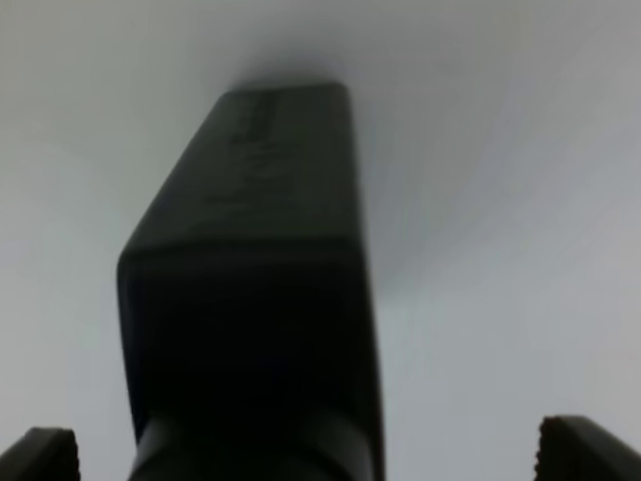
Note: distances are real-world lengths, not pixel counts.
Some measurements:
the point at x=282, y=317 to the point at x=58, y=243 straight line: 122 mm
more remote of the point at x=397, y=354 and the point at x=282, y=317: the point at x=397, y=354
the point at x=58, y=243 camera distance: 203 mm
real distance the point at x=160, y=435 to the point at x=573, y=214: 136 mm
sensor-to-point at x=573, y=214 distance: 201 mm
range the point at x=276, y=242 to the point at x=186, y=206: 18 mm
